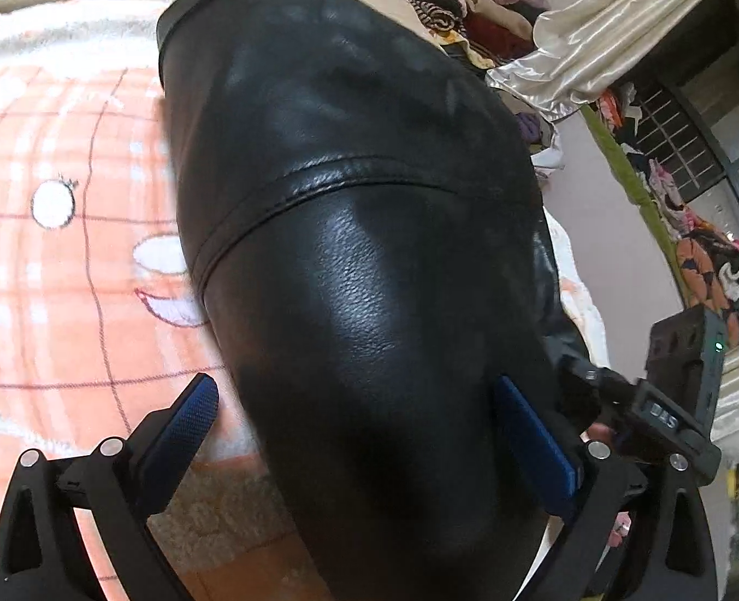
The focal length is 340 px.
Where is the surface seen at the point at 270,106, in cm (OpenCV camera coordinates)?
(-2.8, -5.6, 8.3)

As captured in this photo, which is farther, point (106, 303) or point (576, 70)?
point (576, 70)

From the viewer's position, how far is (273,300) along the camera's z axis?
85 millimetres

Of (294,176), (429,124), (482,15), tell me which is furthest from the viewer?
(482,15)

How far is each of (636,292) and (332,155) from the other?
5.470 feet

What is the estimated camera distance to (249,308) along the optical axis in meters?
0.089

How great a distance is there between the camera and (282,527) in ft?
0.350

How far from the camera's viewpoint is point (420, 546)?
3.12 inches

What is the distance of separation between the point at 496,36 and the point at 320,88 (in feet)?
5.670

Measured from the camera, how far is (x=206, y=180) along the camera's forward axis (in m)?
0.093

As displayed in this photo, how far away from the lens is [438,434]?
0.083 meters

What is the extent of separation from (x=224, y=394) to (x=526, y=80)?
1823mm

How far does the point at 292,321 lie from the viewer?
8.4 cm

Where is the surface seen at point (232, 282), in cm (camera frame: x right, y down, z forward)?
(-3.9, -0.5, 9.1)

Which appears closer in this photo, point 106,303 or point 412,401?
point 412,401

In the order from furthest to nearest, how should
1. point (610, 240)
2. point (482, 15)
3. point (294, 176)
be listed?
1. point (610, 240)
2. point (482, 15)
3. point (294, 176)

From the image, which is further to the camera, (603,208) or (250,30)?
(603,208)

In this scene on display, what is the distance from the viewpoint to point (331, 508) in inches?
3.42

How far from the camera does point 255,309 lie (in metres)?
0.088

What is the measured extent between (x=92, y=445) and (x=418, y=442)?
11.0cm

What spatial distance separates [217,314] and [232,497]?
0.068 m

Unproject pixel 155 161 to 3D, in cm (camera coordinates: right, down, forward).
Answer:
(-11.0, -7.1, 13.7)

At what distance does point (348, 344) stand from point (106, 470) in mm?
66
